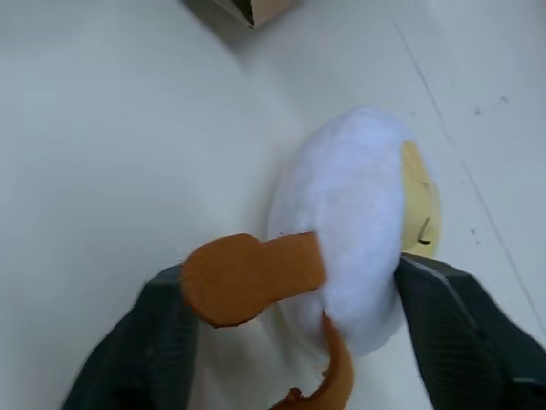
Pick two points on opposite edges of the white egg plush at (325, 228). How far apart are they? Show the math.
Actual span ≈ 3.5 cm
Endpoints: (268, 225), (402, 234)
Span in the image = √((402 − 268)² + (234 − 225)²) = 134 px
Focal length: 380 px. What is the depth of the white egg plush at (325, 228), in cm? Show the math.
Depth = focal length × actual span ÷ span in the image = 380 × 3.5 ÷ 134 = 9.9 cm
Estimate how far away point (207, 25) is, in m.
0.143
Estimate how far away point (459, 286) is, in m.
0.073
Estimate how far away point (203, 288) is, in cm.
7.3
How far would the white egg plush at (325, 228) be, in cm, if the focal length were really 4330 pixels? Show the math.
Depth = focal length × actual span ÷ span in the image = 4330 × 3.5 ÷ 134 = 113.1 cm
